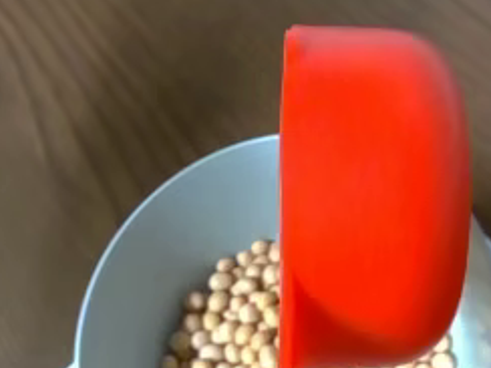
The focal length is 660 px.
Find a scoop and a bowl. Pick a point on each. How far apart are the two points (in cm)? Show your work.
Scoop: at (375, 173), depth ≈ 9.4 cm
Bowl: at (210, 212), depth ≈ 21.7 cm
Offset in the image plane ≈ 3.7 cm
Depth offset = 21.7 - 9.4 = 12.3 cm
Total distance = sqrt(offset in the image plane^2 + depth offset^2) = sqrt(3.7^2 + 12.3^2) = 12.8 cm
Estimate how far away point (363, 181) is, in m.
0.09
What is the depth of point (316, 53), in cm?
10.3
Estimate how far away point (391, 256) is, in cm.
9.4
